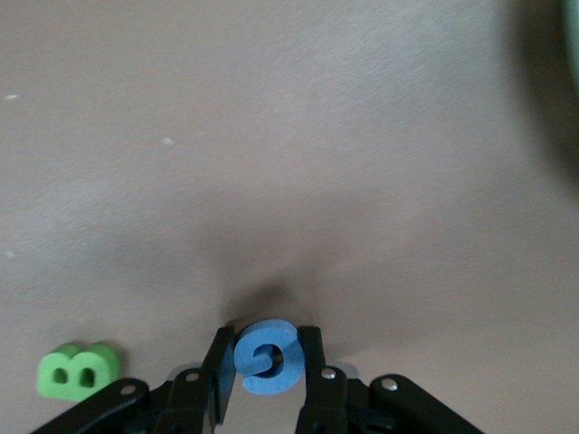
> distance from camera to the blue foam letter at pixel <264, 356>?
15.0 centimeters
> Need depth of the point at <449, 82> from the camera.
14.1 centimeters
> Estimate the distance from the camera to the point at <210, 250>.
15.3 centimeters
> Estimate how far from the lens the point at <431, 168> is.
14.7 centimeters
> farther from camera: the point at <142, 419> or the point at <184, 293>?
the point at <184, 293>
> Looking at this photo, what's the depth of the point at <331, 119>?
14.4 centimeters
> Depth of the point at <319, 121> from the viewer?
14.4 centimeters
